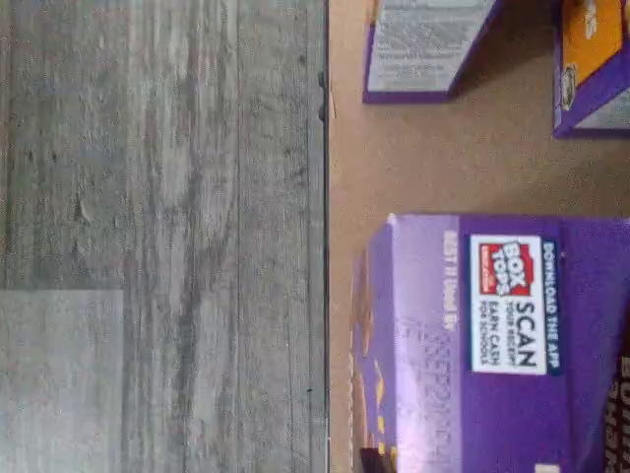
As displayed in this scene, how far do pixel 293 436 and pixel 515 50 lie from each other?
0.881 feet

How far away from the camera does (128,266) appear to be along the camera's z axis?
39.7 centimetres

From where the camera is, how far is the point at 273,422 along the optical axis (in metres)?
0.388

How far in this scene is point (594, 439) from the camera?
0.117 meters

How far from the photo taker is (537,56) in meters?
0.328

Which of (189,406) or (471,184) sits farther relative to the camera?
(189,406)

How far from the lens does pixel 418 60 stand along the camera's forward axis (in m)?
0.268

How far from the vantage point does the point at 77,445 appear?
389mm

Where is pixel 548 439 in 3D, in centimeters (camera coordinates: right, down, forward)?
(4.4, 3.8, 11.7)

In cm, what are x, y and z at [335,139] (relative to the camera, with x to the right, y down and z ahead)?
(0.7, -6.0, 33.1)

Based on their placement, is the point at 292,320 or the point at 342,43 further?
the point at 292,320

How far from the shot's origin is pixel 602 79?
0.862 feet

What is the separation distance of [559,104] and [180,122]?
0.782ft

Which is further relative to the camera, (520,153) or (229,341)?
(229,341)

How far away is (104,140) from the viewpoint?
403mm

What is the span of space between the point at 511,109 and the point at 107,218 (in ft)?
0.866

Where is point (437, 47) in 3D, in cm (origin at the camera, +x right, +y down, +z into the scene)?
(4.9, -8.5, 25.4)

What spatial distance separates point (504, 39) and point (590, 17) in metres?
0.060

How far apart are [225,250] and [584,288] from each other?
0.984ft

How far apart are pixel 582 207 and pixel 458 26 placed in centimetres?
14.1

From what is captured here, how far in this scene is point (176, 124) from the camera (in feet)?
1.323
